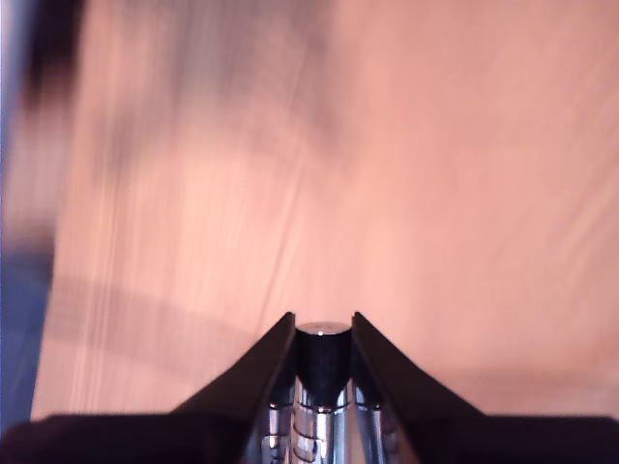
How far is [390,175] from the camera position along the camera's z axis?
0.250 m

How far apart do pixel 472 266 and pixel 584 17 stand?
180 millimetres

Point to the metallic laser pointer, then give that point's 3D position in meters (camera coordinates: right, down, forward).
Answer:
(321, 388), at (0.002, 0.040, 0.113)

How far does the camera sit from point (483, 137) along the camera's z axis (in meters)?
0.258

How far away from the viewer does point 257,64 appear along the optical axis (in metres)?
0.262

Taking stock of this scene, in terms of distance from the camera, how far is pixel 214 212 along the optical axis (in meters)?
0.240

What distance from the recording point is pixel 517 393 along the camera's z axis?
225 millimetres

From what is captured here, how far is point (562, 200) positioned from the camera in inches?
9.92

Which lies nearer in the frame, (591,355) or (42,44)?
(591,355)

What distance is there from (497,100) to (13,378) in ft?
0.985

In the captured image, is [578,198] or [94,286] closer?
[94,286]

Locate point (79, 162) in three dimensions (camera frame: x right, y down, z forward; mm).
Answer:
(-130, -38, 243)

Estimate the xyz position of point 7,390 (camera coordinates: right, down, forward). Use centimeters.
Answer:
(-14.8, 7.6, 21.2)

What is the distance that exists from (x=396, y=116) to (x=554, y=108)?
0.314ft

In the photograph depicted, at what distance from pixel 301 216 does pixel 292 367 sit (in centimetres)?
13.6

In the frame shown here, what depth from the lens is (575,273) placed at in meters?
0.242

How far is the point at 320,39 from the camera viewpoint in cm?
26.5

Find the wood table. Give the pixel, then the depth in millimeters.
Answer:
(435, 193), 249 millimeters
